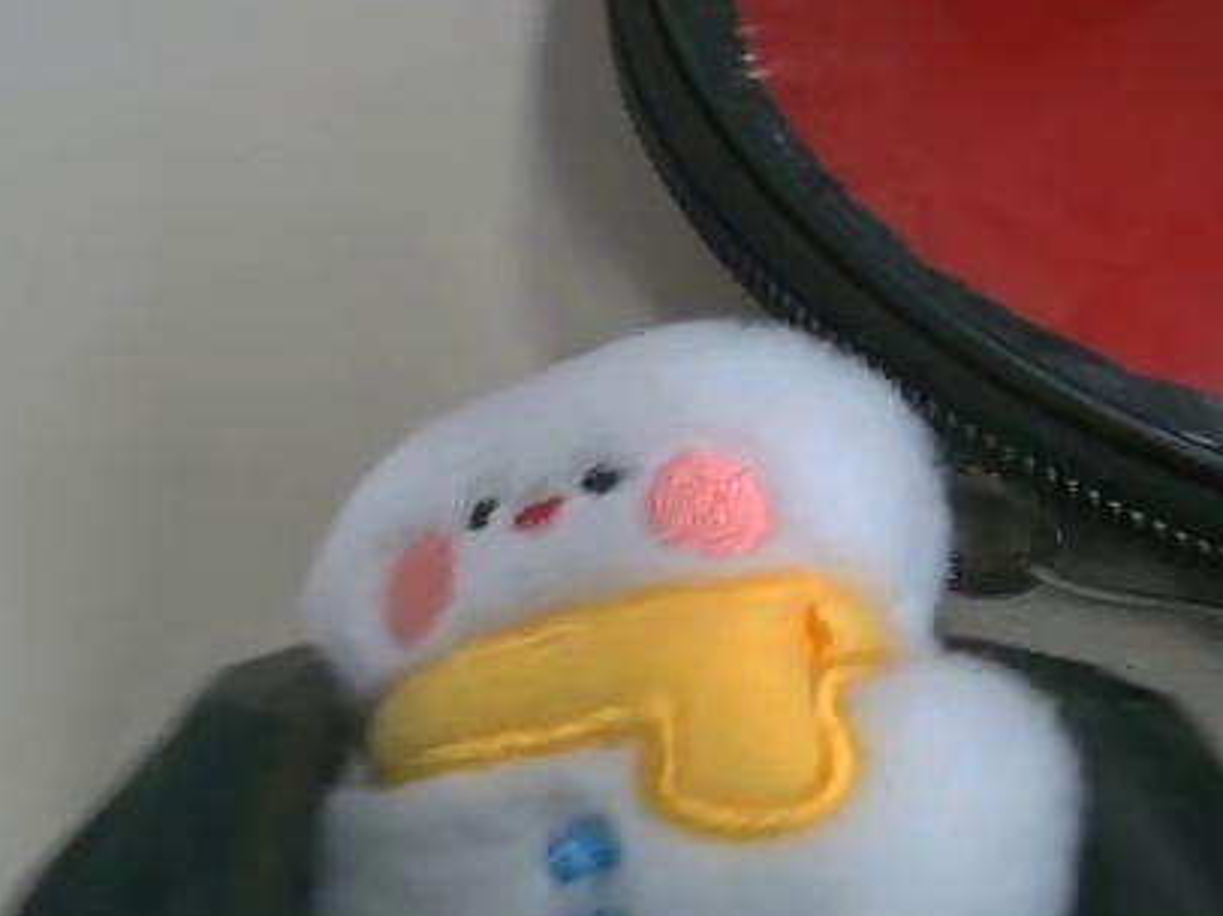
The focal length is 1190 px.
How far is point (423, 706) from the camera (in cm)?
8.2
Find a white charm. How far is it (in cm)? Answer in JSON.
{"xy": [658, 757], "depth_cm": 7.3}
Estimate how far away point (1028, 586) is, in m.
0.107
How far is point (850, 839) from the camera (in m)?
0.068
